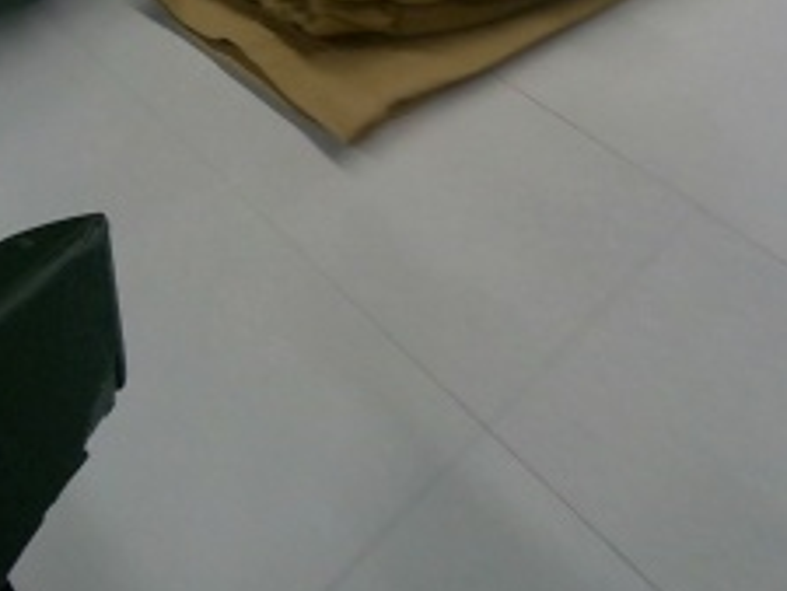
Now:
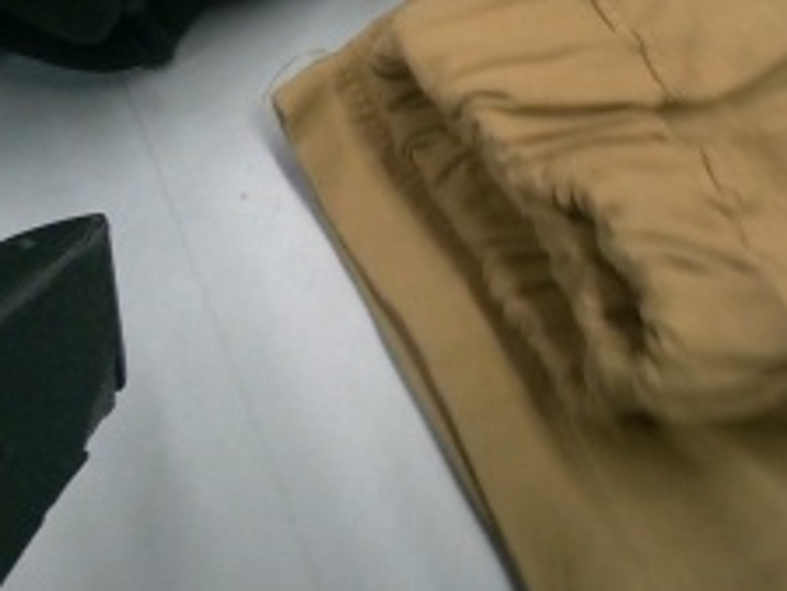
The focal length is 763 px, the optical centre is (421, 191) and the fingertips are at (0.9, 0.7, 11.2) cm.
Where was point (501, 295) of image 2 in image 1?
[271, 5]
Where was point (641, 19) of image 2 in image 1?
out of view
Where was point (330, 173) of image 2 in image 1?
out of view
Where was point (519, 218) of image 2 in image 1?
out of view
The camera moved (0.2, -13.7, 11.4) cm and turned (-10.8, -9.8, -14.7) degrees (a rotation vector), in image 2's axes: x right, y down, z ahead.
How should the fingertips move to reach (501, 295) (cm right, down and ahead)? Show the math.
In image 1: (271, 5)
Lens distortion: small
Corrected for the turn = (271, 5) rotated by (10.8, 9.8, 14.7) degrees = (470, -169)
Disparity in y = -169 − 295 = -464 px
Pixels from centre = -169 − 191 = -360 px
Depth = (focal length × move down − pixels from centre × move ahead) ÷ disparity = (763 × (-13.7) − (-360) × 11.4) ÷ (-464) = (-10453.1 − (-4104)) ÷ (-464) = -6349.1 ÷ (-464) = 13.7 cm
Right of the camera = (x − centre x) × depth ÷ focal length = (501 − 421) × 13.7 ÷ 763 = 1.4 cm
Down from the camera = (y − centre y) × depth ÷ focal length = (295 − 191) × 13.7 ÷ 763 = 1.9 cm
Offset = (right, down, depth) − fingertips = (1.4, 1.9, 13.7) − (0.9, 0.7, 11.2) = (0.5, 1.2, 2.5) cm
Would closing now pinch that exact spot? no
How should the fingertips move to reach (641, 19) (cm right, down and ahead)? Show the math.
In image 1: out of view, so can't triangulate
Depth by eye ≈ 14.0 cm
Right of the camera = (x − centre x) × depth ÷ focal length = (641 − 421) × 14.0 ÷ 763 = 4.0 cm
Down from the camera = (y − centre y) × depth ÷ focal length = (19 − 191) × 14.0 ÷ 763 = -3.2 cm
Offset = (right, down, depth) − fingertips = (4.0, -3.2, 14.0) − (0.9, 0.7, 11.2) = (3.1, -3.9, 2.8) cm
Would closing now pinch that exact spot? no
